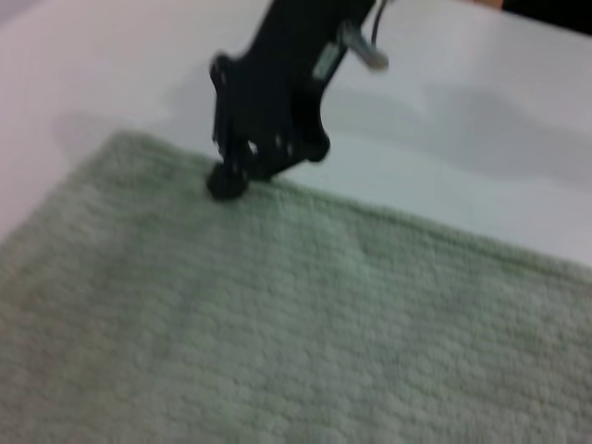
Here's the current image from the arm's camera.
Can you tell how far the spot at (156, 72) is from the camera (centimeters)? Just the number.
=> 41.5
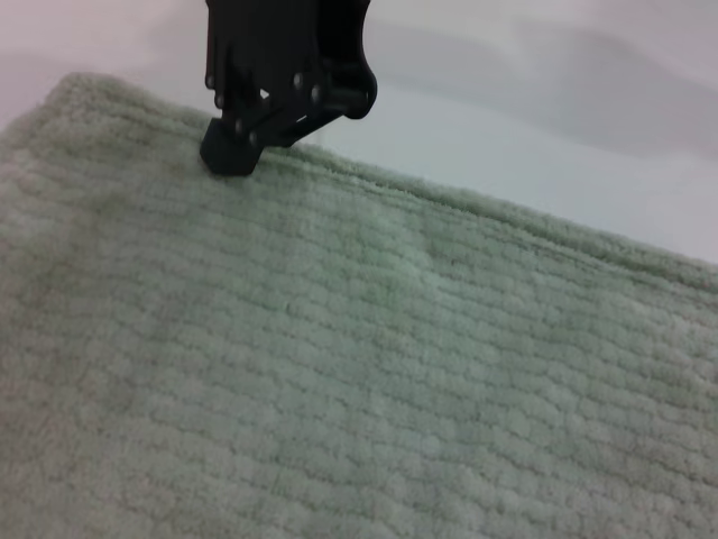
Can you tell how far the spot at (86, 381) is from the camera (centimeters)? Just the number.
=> 20.6
